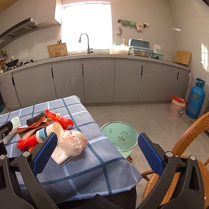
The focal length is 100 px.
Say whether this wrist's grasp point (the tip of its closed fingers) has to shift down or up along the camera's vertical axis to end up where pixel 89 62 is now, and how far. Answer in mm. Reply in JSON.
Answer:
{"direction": "up", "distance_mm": 569}

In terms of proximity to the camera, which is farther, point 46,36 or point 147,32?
point 147,32

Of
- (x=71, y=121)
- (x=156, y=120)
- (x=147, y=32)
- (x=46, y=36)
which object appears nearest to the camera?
(x=71, y=121)

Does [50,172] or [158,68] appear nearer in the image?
[50,172]

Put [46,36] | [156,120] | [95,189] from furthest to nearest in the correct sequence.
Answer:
[46,36], [156,120], [95,189]

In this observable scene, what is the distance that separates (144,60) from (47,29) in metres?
1.827

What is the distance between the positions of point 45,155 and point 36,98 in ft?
5.257

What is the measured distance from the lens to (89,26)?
136.5cm

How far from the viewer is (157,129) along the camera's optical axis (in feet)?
3.503

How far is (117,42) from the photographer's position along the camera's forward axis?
155.7 cm

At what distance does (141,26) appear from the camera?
4.484 ft

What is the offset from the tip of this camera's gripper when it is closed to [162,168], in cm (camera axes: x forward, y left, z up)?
(-7.0, -5.6, -1.4)

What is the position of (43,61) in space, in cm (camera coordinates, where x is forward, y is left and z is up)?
(106.8, 81.0, 59.3)

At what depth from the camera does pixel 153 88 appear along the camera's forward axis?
145.0cm

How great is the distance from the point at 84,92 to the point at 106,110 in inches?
15.81

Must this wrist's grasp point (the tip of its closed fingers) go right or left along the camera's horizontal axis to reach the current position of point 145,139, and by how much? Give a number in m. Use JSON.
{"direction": "right", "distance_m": 0.052}

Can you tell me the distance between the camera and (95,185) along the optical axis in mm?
207

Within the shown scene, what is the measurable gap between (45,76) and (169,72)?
191.1cm

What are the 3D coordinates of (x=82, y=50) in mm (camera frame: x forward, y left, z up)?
(1564, 372, 974)

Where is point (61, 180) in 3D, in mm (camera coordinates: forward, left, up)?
(187, 108, -202)

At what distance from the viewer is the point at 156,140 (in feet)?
3.011

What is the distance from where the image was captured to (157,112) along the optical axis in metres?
1.385

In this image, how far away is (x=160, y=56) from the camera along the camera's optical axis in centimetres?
138.2

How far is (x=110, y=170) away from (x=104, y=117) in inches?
41.09

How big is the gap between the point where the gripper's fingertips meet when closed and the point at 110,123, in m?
0.461

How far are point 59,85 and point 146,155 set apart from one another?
1.398 meters

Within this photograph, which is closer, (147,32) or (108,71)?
(108,71)
